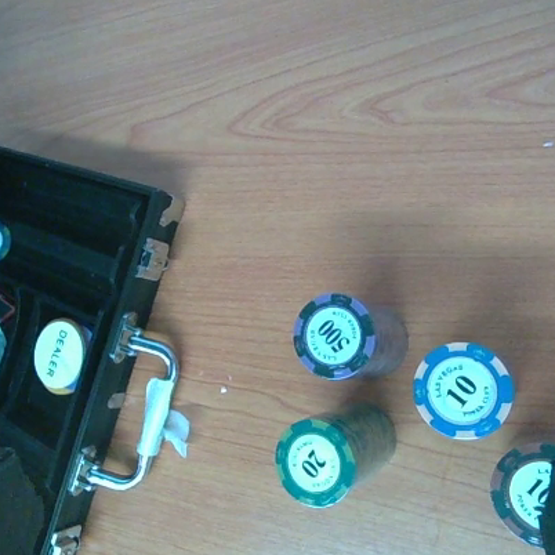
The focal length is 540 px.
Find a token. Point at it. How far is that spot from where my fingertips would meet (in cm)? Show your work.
Where the fingertips would meet: at (286, 478), depth ≈ 9.5 cm
Token: at (463, 387), depth ≈ 22.3 cm
Forward = object depth - fingertip depth = 22.3 - 9.5 = 12.8 cm
Right of the fingertips ≈ 7.4 cm
Down from the fingertips ≈ 0.8 cm
Total distance = sqrt(forward^2 + right^2 + down^2) = sqrt(12.8^2 + 7.4^2 + 0.8^2) = 14.8 cm
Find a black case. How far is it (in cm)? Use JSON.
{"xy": [91, 232], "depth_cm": 40.2}
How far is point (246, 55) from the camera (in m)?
0.374
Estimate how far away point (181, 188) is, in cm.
38.6
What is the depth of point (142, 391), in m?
0.379
